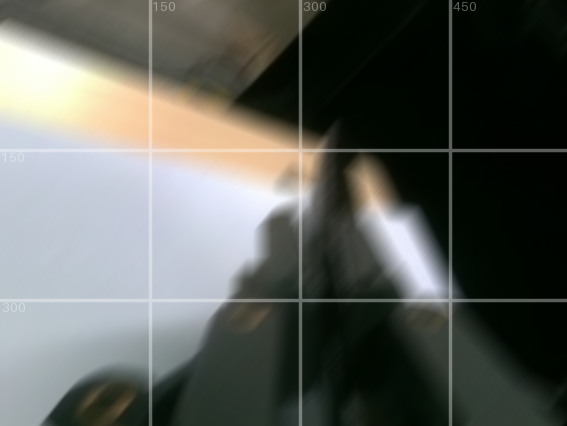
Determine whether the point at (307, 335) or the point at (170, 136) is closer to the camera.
It looks like the point at (307, 335) is nearer.
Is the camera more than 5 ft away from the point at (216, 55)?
Yes
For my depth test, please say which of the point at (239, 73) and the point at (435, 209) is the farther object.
It would be the point at (239, 73).
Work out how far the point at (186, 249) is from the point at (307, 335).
Roughly 0.8 ft.
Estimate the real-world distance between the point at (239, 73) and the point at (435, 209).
About 3.9 ft.
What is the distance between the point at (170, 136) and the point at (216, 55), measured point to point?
About 5.6 ft apart.
